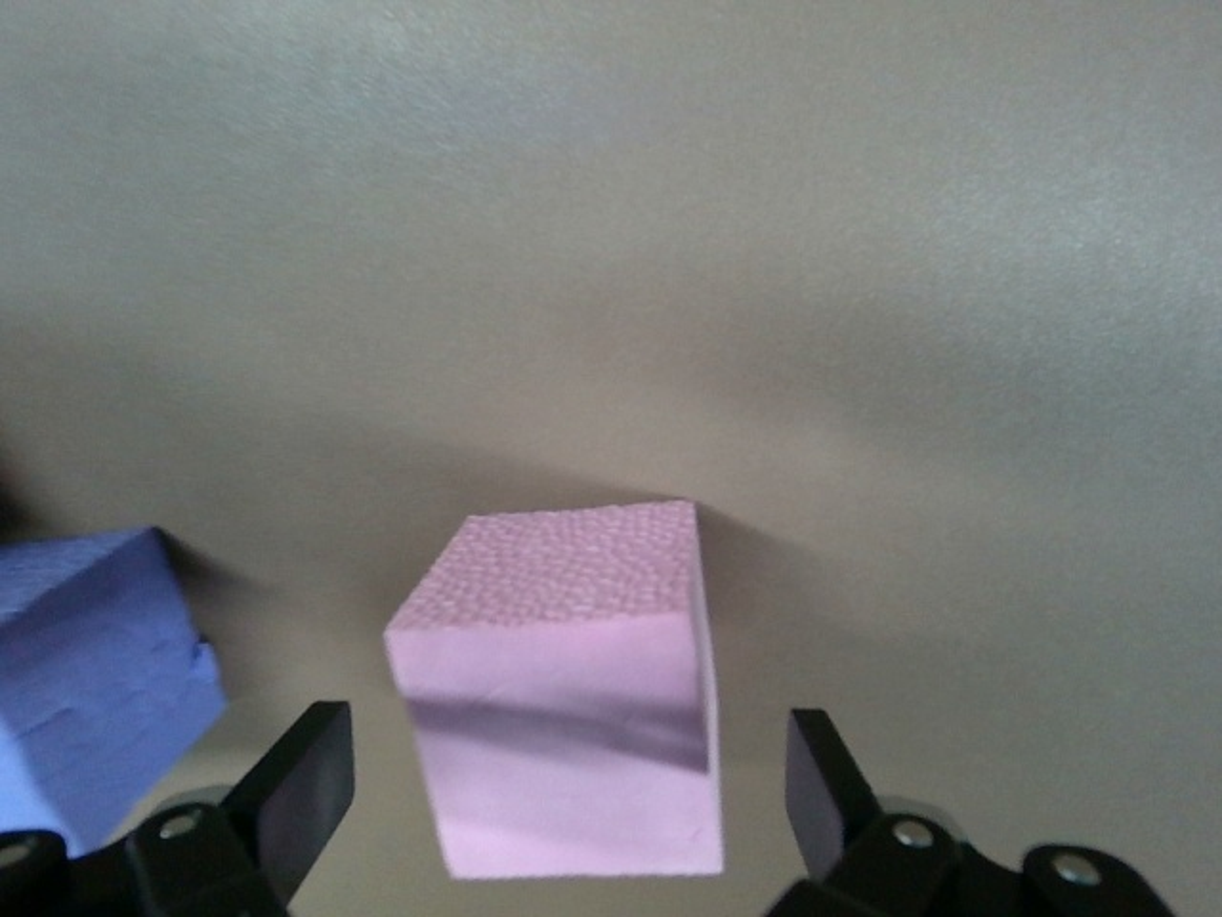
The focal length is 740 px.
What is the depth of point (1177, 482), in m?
0.17
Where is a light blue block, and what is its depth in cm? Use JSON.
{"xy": [96, 669], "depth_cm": 18.6}
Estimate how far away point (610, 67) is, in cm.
15.9
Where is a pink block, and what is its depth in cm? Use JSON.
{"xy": [564, 690], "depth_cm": 14.2}
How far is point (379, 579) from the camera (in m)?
0.21
